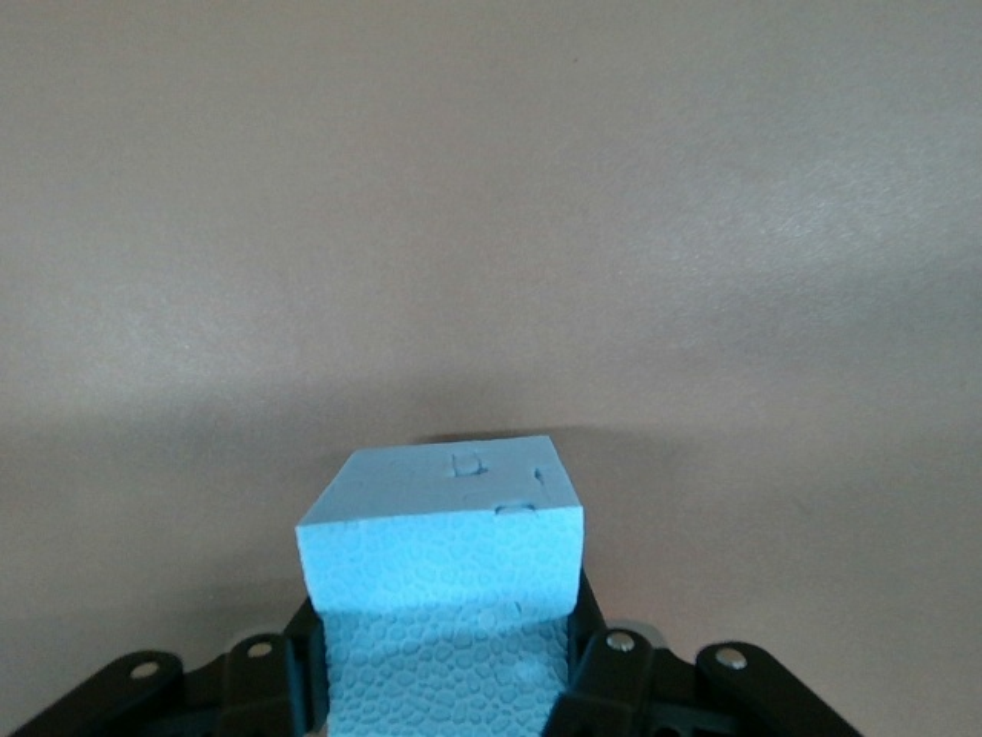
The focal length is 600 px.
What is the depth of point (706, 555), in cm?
19.9
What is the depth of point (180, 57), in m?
0.201
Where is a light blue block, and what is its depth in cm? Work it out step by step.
Pixel: (441, 551)
Edge pixels: (309, 587), (577, 587)
Span in pixels = 577 − 309 = 268 px
Real span ≈ 5.6 cm
Depth = focal length × real span ÷ span in pixels = 600 × 5.6 ÷ 268 = 12.5 cm
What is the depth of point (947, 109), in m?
0.185
